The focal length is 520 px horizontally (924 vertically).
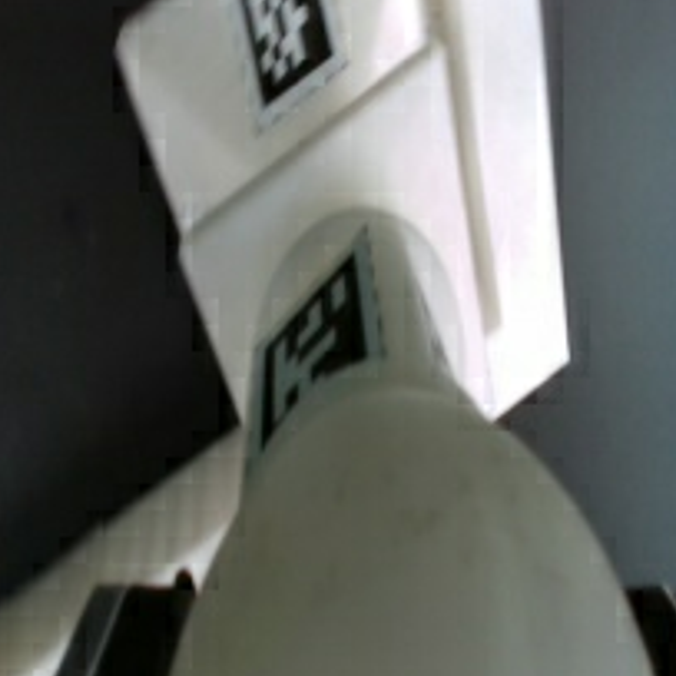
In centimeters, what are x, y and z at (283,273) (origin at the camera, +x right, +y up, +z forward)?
(-1.2, 0.8, 11.6)

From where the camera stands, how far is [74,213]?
17.2 centimetres

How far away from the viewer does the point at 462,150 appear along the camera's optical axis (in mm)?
158

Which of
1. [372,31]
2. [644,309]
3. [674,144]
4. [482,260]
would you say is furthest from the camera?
[644,309]

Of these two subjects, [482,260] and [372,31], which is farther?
[482,260]

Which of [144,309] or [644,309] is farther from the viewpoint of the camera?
[644,309]

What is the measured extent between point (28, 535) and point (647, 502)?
10.56 inches

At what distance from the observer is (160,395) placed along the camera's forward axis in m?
0.195

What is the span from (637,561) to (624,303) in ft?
0.293

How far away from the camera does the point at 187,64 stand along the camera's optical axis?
15.0 centimetres

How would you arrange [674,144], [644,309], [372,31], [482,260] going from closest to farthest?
[372,31]
[482,260]
[674,144]
[644,309]

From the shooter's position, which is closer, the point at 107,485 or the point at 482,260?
the point at 482,260

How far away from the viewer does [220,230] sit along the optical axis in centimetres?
11.5

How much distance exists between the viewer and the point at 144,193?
0.173 m

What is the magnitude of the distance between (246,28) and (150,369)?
0.268 feet

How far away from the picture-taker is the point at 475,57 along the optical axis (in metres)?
0.144

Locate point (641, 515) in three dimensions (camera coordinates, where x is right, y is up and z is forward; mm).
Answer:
(145, -48, 246)

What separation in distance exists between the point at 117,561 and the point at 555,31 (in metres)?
0.187

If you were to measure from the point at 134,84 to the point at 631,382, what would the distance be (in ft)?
0.670

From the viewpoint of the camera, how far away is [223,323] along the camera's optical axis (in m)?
0.121

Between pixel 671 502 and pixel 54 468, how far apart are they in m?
0.269

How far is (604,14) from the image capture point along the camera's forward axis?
17.5 cm

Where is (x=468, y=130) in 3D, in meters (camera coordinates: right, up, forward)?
(0.038, 0.034, 0.152)
